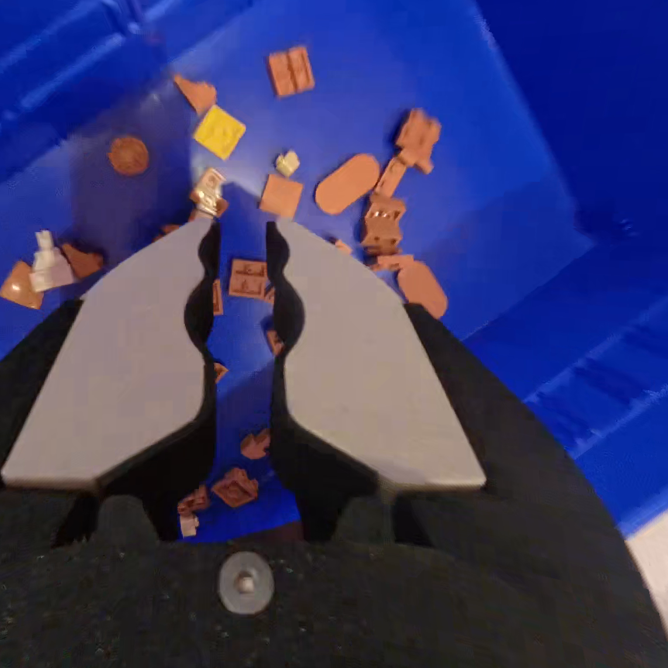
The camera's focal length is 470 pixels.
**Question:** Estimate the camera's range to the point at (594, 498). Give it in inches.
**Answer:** 2.9 in

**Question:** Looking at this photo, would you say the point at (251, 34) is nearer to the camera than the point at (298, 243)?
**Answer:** No

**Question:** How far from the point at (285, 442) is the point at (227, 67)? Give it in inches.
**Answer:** 6.5 in

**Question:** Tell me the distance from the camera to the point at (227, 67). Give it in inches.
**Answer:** 6.9 in

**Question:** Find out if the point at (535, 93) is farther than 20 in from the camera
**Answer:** No

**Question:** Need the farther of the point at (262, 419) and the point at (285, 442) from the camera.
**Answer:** The point at (262, 419)

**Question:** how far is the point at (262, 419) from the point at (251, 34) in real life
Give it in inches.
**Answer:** 6.8 in

